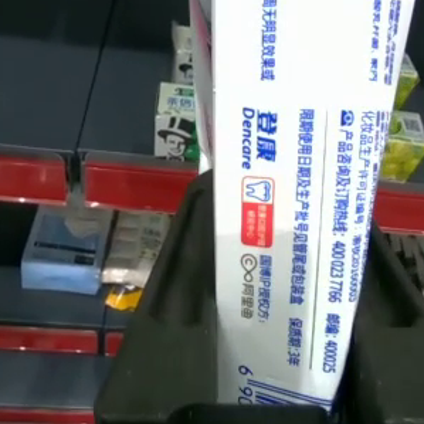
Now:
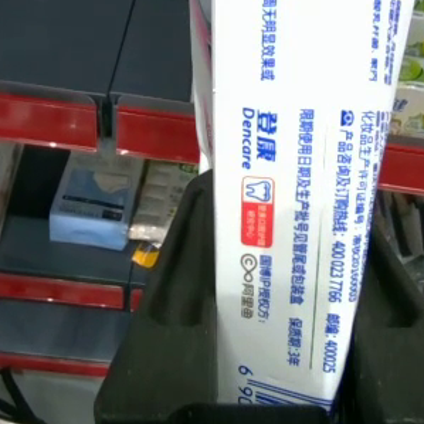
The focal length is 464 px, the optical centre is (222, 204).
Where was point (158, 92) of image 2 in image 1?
[124, 148]
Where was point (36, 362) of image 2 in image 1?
[9, 413]
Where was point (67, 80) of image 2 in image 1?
[35, 139]
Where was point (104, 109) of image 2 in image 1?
[72, 165]
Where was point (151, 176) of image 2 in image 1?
[121, 220]
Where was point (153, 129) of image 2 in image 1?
[120, 182]
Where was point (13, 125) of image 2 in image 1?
out of view
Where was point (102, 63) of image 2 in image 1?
[69, 121]
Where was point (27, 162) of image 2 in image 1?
out of view
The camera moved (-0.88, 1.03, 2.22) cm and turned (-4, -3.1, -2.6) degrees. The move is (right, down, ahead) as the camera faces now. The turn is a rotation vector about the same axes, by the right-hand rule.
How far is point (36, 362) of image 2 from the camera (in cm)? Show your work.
In image 1: (9, 413)
Lens distortion: small
Corrected for the turn = (9, 413) rotated by (4, 3.1, 2.6) degrees = (36, 362)
Shift in x = 36 - 36 = 0 px, too small to triangulate
Estimated depth ≈ 105.3 cm
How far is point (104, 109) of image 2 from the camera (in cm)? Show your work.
In image 1: (72, 165)
Lens distortion: small
Corrected for the turn = (72, 165) rotated by (4, 3.1, 2.6) degrees = (101, 127)
Shift in y = 127 - 109 = 18 px
Pixels from centre = 127 - 204 = -77 px
Depth = (focal length * move down - pixels from centre * move ahead) / shift = (464 * 1.03 - (-77) * 2.22) / 18 = (477.92 - (-170.94)) / 18 = 648.86 / 18 = 36.0 cm
